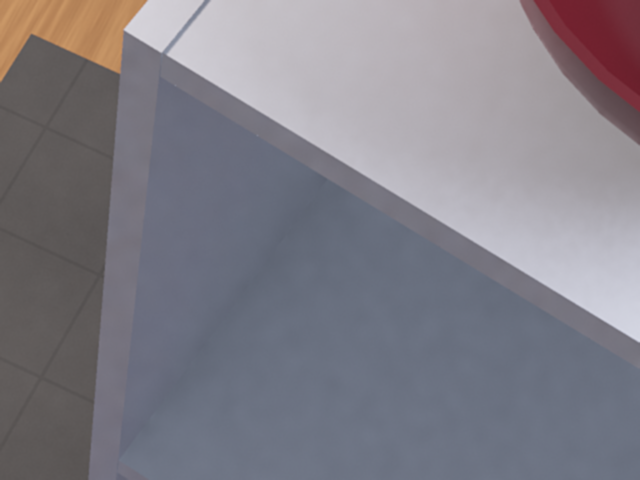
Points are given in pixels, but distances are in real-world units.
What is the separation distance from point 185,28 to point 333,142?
4.4cm

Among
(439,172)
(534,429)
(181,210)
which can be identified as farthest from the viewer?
(534,429)

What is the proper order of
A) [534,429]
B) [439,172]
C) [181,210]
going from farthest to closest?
[534,429]
[181,210]
[439,172]

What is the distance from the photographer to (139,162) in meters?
0.572

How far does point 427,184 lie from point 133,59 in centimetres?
7.5

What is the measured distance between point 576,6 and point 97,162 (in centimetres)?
57.7

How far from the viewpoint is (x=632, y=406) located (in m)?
0.771

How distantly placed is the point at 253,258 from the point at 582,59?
0.298m

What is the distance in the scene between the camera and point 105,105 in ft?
3.598

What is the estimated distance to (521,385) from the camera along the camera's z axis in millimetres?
770

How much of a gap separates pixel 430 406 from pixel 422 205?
10.09 inches

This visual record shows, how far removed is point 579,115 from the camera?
0.530m

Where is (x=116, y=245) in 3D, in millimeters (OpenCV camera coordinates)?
(-54, 1, 616)

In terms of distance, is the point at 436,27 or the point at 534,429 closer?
the point at 436,27

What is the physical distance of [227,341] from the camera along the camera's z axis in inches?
30.10

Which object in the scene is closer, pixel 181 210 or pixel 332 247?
pixel 181 210

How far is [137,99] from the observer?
54.7 cm

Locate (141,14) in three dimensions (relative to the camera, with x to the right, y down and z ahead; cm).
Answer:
(-4.1, -5.2, 52.8)

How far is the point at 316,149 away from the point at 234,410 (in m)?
0.248

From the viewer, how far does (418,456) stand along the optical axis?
75.3cm

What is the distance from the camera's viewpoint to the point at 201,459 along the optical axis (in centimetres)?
74.4

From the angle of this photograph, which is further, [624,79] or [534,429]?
[534,429]

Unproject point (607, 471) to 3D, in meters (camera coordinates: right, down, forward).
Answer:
(0.094, 0.076, 0.759)
